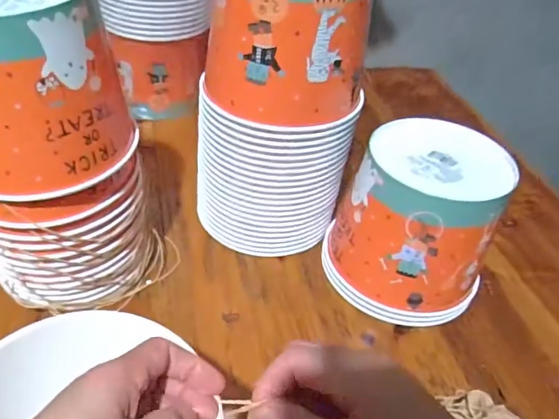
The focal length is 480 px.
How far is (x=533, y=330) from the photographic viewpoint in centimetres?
52.4

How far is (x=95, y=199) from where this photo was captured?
1.312 feet

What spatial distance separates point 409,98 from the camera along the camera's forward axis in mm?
902

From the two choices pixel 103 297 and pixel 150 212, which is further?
pixel 150 212

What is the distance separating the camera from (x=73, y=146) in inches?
14.11

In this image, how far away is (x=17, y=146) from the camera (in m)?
0.335

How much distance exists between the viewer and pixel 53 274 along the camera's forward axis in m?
0.422

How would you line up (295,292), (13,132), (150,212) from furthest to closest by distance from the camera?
(150,212) → (295,292) → (13,132)

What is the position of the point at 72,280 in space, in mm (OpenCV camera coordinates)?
(-199, 68, 435)

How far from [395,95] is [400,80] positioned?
0.085ft

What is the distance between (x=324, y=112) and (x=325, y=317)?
20.6cm

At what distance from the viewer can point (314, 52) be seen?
16.10 inches

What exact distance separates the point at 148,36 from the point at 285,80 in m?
0.313

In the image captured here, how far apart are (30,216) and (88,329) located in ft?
0.437

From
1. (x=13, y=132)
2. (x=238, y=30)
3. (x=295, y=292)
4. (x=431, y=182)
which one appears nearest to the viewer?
(x=13, y=132)

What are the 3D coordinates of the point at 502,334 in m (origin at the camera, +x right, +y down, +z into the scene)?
(0.224, 0.129, 0.513)

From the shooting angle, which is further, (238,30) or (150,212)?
(150,212)

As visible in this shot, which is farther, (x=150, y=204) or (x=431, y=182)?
(x=150, y=204)

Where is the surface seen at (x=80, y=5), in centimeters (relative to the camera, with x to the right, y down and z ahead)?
(-13.9, -14.1, 32.3)

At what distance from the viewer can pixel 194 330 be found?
45.7 centimetres

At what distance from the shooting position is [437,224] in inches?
17.01

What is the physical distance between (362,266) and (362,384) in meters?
0.245

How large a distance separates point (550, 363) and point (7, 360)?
0.487 metres
